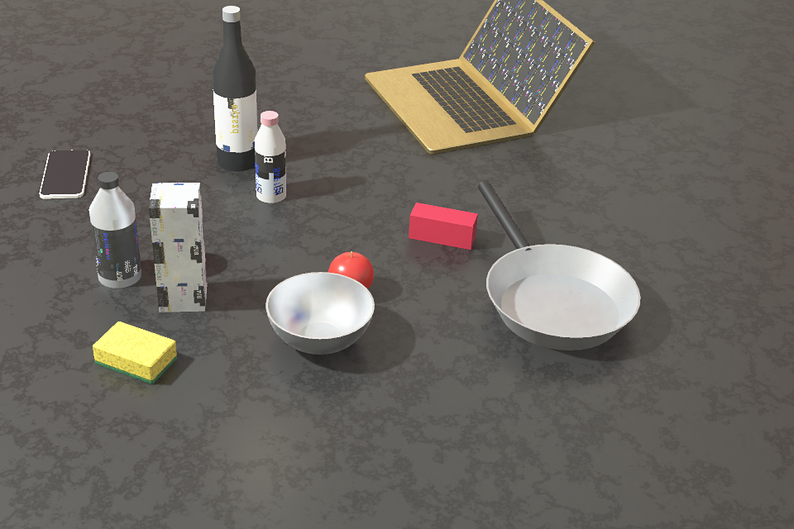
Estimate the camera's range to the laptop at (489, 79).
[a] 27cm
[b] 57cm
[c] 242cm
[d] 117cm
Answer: c
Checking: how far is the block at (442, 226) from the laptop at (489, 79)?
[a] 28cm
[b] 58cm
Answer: b
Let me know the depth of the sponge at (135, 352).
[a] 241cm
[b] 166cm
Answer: b
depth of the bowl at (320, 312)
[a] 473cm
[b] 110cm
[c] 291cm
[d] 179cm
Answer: d
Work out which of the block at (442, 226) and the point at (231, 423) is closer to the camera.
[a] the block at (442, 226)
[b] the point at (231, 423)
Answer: b
